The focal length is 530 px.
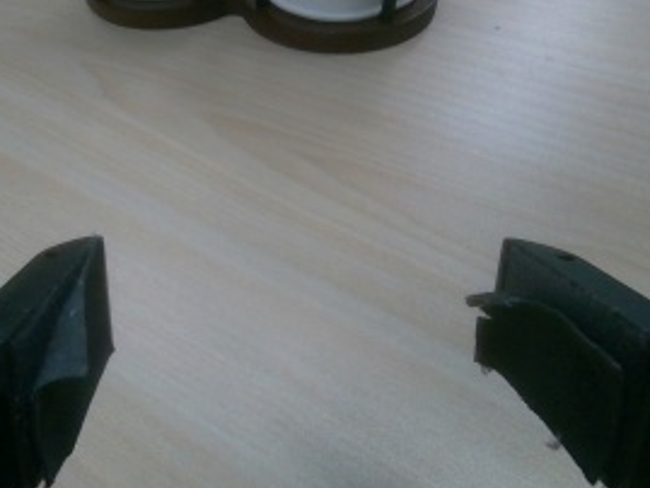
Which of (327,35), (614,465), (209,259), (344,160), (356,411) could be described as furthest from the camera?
(327,35)

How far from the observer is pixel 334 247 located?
0.192 m

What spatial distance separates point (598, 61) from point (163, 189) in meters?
0.213

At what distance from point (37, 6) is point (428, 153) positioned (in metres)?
0.262

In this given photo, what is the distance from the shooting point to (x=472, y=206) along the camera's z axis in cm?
20.6

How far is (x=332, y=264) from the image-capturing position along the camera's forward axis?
187mm

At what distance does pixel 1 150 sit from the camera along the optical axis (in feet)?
0.722

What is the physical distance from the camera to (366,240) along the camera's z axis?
19.4 cm

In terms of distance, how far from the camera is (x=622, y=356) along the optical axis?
7.6 centimetres

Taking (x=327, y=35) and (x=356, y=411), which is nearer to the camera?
(x=356, y=411)

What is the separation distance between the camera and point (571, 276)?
86 mm

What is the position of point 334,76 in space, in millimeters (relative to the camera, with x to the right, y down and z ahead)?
(4, -82, 258)

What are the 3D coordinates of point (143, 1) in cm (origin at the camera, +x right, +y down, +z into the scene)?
(-9.8, -13.3, 27.2)

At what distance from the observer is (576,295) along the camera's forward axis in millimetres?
84

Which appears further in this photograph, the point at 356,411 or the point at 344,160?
the point at 344,160

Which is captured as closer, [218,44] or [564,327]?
[564,327]

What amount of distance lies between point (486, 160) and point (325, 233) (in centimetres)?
7.6

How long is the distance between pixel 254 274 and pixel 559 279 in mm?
114

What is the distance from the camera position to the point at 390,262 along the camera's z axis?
0.618 ft

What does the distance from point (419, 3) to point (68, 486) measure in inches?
10.50

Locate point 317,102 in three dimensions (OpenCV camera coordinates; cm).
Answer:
(-0.4, -6.6, 24.5)

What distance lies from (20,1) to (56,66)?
0.296 feet

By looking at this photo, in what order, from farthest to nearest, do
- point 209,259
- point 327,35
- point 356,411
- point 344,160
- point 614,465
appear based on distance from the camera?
point 327,35 → point 344,160 → point 209,259 → point 356,411 → point 614,465
